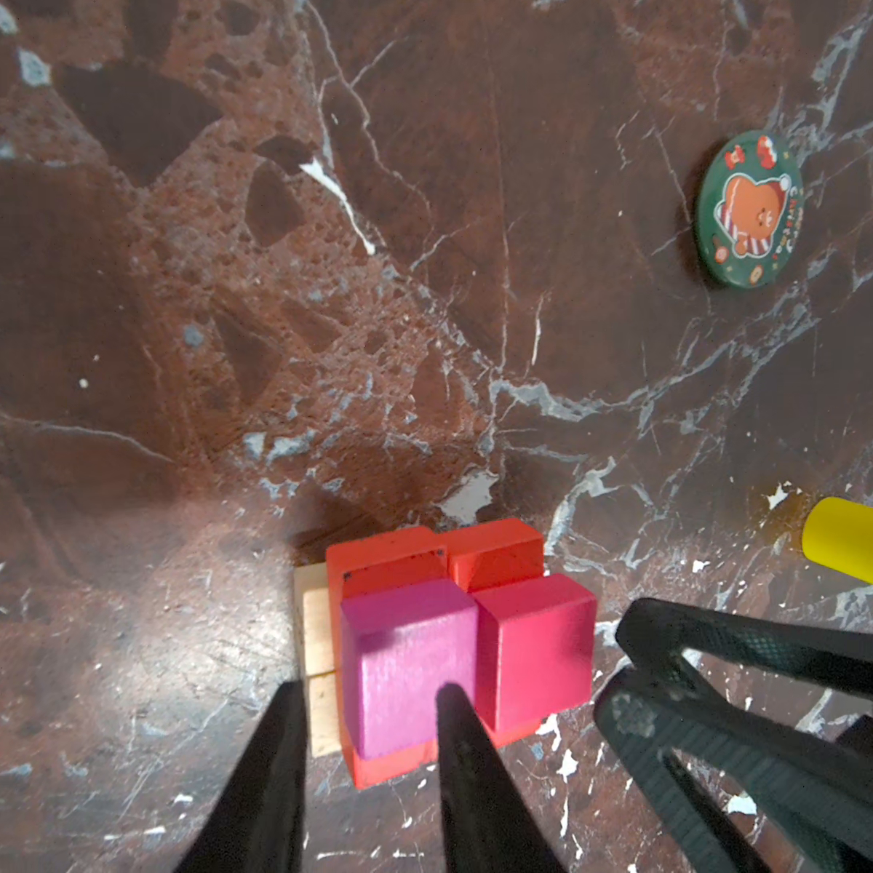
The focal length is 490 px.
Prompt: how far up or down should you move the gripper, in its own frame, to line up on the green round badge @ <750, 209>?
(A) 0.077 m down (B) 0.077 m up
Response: (B)

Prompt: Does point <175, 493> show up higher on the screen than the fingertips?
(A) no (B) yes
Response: (B)

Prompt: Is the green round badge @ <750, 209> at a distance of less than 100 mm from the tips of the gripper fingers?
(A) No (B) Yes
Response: (A)

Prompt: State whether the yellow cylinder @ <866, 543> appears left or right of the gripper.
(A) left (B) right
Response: (B)

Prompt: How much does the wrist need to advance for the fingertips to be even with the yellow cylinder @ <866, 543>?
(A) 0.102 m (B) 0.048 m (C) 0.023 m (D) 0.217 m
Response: (A)

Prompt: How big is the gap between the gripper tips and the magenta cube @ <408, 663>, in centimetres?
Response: 1.8 cm

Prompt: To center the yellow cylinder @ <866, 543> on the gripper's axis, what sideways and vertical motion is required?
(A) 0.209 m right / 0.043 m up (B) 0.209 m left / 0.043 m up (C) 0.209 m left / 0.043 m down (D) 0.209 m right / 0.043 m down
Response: (D)

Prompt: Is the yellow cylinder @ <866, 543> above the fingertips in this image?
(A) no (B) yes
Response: (B)

